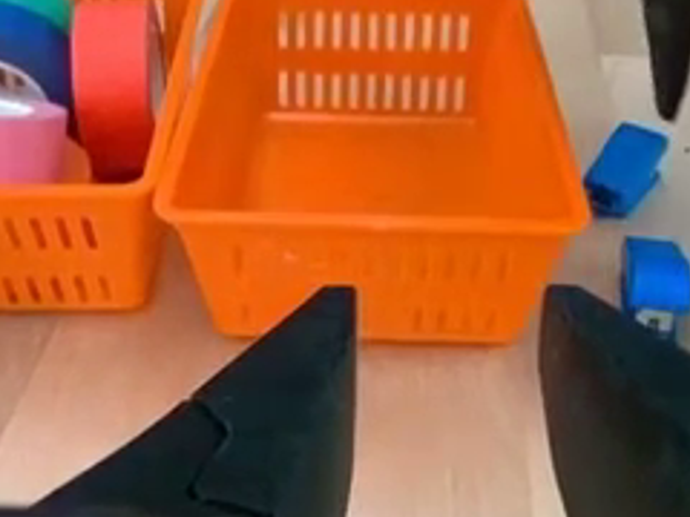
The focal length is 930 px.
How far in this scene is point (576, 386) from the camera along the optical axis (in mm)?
91

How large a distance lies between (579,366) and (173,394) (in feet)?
0.664

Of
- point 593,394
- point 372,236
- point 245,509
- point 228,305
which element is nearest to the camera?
point 245,509

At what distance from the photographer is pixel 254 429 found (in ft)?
0.238

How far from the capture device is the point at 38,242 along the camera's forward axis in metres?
0.270

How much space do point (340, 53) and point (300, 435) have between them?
322mm

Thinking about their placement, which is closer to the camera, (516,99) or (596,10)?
(516,99)

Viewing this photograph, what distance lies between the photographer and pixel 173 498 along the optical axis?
63 mm

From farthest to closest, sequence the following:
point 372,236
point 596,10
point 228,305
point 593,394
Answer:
point 596,10 > point 228,305 > point 372,236 > point 593,394

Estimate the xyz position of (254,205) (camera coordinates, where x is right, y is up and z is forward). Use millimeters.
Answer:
(-33, 20, 346)

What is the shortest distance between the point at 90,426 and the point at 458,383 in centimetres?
10.7

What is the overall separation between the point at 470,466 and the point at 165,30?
210 mm

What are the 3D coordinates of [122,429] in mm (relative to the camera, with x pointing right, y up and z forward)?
(-62, -47, 267)

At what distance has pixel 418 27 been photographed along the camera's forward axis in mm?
372

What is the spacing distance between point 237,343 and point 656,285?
13.0 cm

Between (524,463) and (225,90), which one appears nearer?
(524,463)

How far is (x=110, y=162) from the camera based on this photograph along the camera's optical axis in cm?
32.7

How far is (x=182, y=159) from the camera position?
0.888ft

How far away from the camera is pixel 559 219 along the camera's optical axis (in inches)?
10.05

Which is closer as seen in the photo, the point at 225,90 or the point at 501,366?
the point at 501,366

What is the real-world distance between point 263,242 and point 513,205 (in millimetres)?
104

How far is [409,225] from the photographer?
246 mm

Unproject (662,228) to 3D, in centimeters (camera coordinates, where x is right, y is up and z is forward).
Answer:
(11.6, 1.1, 33.9)
